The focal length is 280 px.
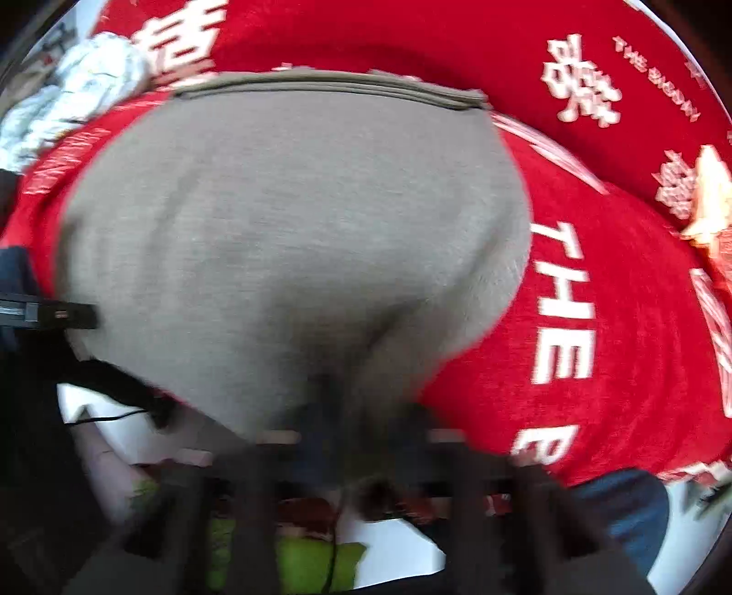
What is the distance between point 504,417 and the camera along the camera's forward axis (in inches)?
4.35

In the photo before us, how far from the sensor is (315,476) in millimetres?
66

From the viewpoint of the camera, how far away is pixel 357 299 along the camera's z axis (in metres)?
0.120

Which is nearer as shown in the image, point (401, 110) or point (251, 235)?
point (251, 235)

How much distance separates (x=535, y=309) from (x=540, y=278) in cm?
2.1

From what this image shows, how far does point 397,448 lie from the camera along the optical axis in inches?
3.09

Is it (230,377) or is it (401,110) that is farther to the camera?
(401,110)

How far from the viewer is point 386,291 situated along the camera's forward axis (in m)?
0.121

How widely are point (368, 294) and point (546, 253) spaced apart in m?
0.115

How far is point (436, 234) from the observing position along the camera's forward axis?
13.0 centimetres

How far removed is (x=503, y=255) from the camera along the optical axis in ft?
0.416

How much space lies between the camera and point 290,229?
127 millimetres

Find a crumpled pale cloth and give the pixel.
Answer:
(78, 87)

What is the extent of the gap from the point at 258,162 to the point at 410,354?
14.1 cm

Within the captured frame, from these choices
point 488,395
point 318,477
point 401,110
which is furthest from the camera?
point 401,110

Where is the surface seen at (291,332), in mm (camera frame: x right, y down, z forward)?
(-29, 8, 118)

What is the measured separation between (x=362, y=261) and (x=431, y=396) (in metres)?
0.066

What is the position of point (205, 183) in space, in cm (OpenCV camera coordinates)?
(-9.4, -7.9, 14.0)
